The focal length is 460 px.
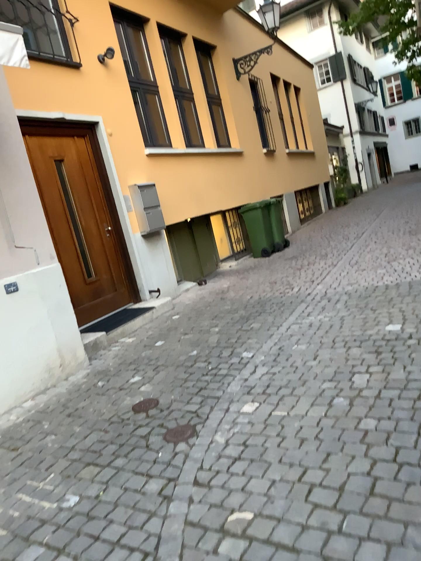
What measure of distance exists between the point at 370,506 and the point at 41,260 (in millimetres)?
3168

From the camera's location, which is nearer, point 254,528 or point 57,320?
point 254,528

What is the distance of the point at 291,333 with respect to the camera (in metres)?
4.12

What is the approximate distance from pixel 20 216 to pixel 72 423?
1.78m

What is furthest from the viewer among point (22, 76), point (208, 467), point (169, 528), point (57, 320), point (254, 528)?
point (22, 76)

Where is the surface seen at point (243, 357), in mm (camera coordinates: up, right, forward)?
(-681, 279, 3818)

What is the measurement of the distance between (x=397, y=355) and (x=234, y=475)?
1454 mm

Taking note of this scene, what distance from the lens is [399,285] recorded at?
4641mm

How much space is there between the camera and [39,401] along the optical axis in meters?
3.62

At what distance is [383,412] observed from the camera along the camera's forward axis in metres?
2.43

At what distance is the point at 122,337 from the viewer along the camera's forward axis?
498cm

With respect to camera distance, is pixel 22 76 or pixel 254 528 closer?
pixel 254 528

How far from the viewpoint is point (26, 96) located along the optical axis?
4.95 meters

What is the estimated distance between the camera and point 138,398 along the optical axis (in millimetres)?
3363

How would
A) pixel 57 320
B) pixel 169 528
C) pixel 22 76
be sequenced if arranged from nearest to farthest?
1. pixel 169 528
2. pixel 57 320
3. pixel 22 76

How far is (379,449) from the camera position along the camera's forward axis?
2139 mm

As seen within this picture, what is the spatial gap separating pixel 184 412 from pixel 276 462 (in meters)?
0.93

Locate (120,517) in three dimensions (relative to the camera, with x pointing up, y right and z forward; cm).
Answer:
(-111, -40, 212)

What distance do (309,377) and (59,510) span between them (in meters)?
1.70

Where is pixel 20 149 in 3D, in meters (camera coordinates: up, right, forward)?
(1.07, -1.62, 3.96)

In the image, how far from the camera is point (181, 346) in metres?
4.40

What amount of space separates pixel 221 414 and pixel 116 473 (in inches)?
29.0
